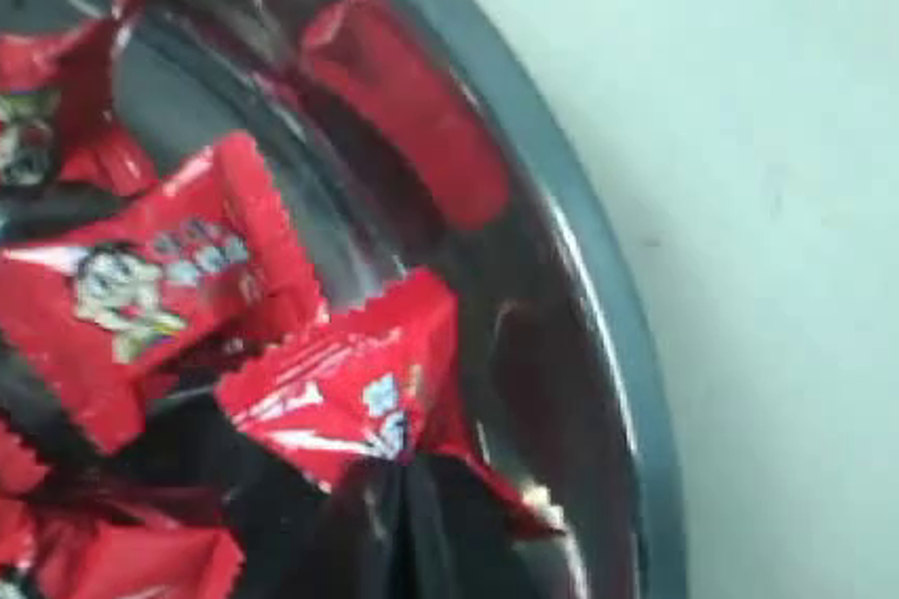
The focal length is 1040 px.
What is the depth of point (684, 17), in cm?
18.1
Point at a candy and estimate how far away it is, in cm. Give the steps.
Position in the image: (100, 302)
Edges: (31, 362), (291, 232)
Size in pixels = √((291 − 31)² + (362 − 232)²) = 291 px
Real size ≈ 4.1 cm
Depth = focal length × real size / size in pixels = 1040 × 4.1 / 291 = 14.7 cm
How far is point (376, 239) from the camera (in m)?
0.16
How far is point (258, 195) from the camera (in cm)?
15.8
